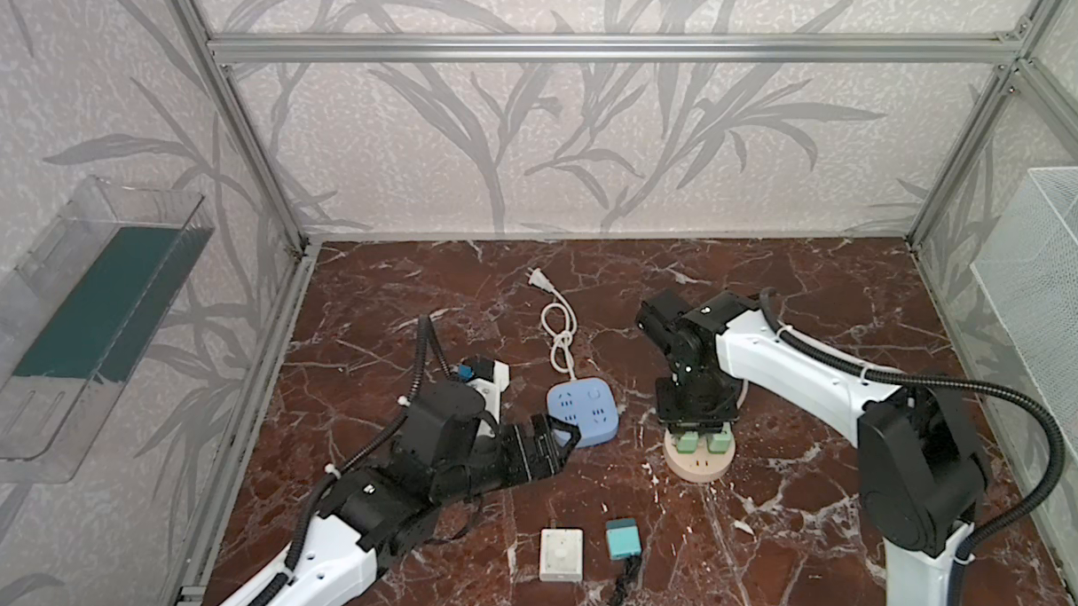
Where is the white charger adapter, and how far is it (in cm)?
(562, 552), 84.0 cm
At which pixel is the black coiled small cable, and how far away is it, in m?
(633, 566), 0.841 m
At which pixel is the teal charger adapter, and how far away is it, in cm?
(622, 534), 86.9 cm
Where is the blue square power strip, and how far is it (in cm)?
(591, 405), 97.8 cm
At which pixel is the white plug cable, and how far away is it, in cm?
(558, 320), 111.3 cm
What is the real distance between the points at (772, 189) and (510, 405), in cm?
62.4
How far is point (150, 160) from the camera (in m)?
0.875
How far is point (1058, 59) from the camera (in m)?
0.931
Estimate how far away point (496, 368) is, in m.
0.742
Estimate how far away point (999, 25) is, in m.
0.963
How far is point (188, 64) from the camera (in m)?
0.952
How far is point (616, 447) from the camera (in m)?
0.968
